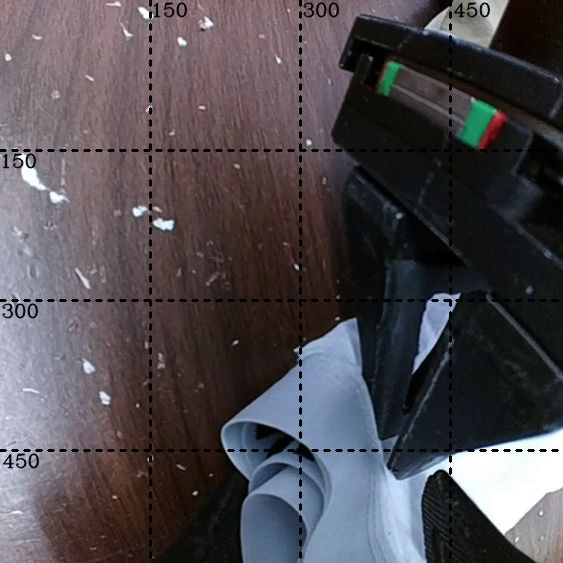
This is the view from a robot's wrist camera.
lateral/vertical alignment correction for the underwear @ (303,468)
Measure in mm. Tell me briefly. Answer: I'd say 8 millimetres to the left and 13 millimetres up.
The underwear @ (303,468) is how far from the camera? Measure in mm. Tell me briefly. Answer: 85 millimetres from the camera.
